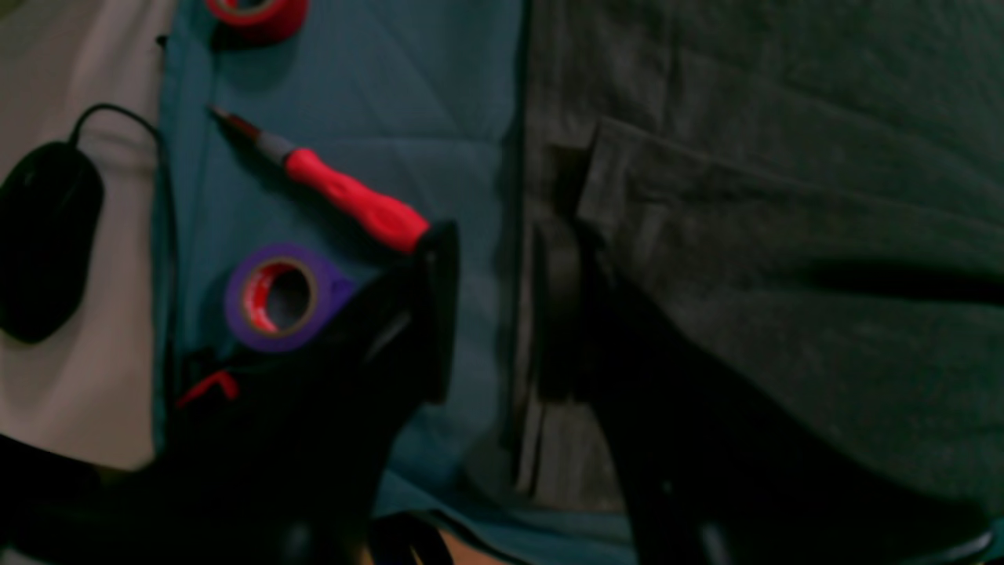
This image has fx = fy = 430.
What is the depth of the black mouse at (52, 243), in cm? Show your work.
True size ≈ 10.2 cm
Edges: (52, 143), (52, 333)
Apparent size = 333 − 143 = 190 px
Distance from the camera = focal length × true size / apparent size = 430 × 10.2 / 190 = 23.1 cm
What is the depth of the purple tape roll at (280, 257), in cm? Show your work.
True size ≈ 5.0 cm
Edges: (238, 339), (321, 257)
Apparent size = √((321 − 238)² + (339 − 257)²) = 117 px
Distance from the camera = focal length × true size / apparent size = 430 × 5.0 / 117 = 18.4 cm
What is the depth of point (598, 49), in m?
0.206
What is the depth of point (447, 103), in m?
0.214
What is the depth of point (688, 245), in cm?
18.4
